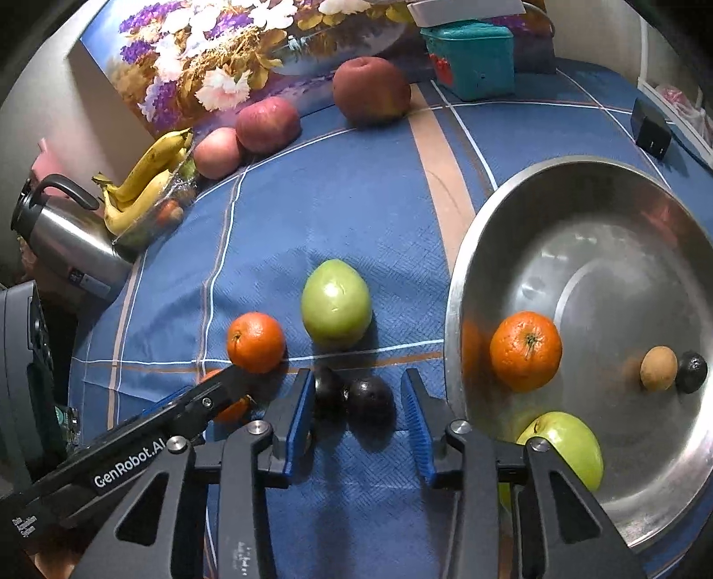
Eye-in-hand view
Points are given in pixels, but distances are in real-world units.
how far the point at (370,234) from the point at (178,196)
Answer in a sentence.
The actual distance between the point at (370,234) and the point at (178,196) is close to 280 mm.

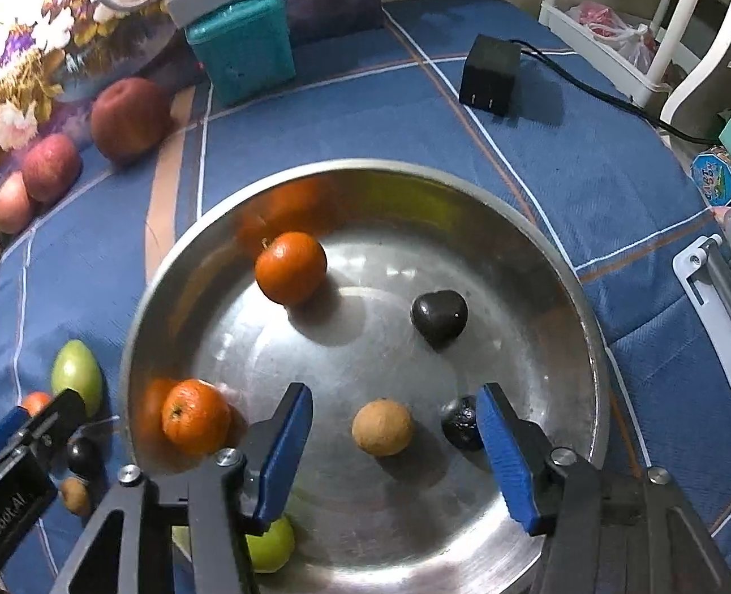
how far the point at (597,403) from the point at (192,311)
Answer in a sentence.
The actual distance between the point at (597,403) and the point at (192,311) is close to 204 mm.

